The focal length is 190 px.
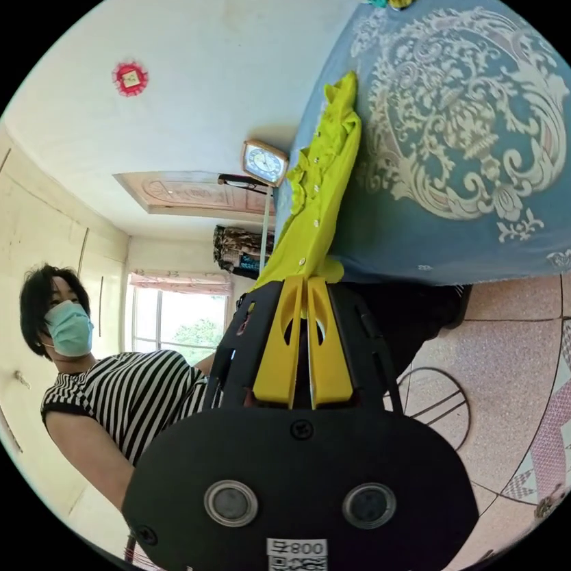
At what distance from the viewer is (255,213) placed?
7.598 feet

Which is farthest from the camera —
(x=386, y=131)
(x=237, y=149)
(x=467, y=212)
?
(x=237, y=149)

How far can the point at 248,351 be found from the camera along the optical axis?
7.3 centimetres

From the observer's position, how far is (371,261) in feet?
0.956

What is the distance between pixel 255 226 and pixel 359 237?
2.370 meters

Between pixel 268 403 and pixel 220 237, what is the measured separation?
8.930 feet

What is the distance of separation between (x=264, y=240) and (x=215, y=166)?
0.745 metres

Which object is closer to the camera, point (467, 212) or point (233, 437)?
point (233, 437)

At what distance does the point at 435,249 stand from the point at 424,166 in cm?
9.7

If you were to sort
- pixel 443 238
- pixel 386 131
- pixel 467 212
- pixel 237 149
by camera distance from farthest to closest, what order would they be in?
1. pixel 237 149
2. pixel 386 131
3. pixel 443 238
4. pixel 467 212

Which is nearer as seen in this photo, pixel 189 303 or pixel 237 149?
pixel 237 149

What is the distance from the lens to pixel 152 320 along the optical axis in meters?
3.123

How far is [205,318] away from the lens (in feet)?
10.764

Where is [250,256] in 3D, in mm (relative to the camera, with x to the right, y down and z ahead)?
(-487, -397, 2598)

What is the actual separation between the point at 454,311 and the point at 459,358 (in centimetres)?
18.4

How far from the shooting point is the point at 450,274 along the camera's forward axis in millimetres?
231

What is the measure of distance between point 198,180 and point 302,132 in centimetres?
122.5

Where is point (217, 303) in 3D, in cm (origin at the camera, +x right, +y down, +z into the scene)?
(-121.8, 32.1, 331.5)

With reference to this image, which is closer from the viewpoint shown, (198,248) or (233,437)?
(233,437)

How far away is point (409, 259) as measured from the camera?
0.226m

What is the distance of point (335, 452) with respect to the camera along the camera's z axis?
0.127ft

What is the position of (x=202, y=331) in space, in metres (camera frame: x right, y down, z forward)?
(-1.508, 0.833, 3.279)

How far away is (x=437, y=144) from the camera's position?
4.96 inches
